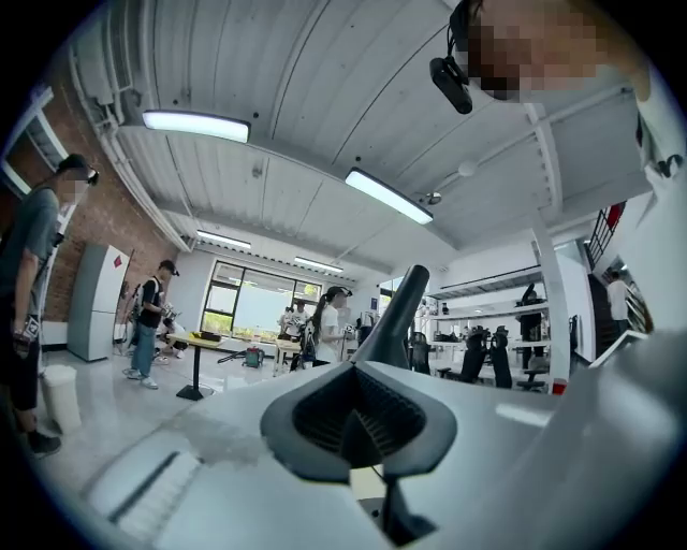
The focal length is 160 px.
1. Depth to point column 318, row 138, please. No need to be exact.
~1.3 meters
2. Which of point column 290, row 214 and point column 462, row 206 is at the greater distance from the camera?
point column 290, row 214
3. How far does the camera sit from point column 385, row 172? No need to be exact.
~1.6 meters
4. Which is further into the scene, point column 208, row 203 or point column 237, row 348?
point column 237, row 348
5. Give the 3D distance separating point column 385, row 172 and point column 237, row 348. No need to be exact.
~4.9 meters
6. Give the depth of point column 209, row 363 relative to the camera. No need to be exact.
~2.3 meters
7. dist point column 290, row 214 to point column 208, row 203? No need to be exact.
~1.5 meters
